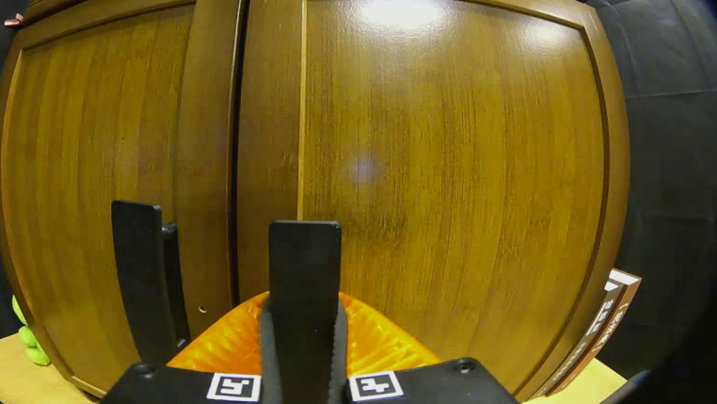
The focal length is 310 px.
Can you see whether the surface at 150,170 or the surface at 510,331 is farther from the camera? surface at 510,331
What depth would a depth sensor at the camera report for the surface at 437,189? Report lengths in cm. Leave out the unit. 15.9
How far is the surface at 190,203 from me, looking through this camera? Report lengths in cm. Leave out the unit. 15.2
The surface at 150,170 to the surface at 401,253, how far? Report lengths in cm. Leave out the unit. 15.6
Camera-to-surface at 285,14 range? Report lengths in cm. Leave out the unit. 13.3
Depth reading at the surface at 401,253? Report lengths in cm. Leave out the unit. 16.3
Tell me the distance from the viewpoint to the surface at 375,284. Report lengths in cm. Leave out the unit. 16.5
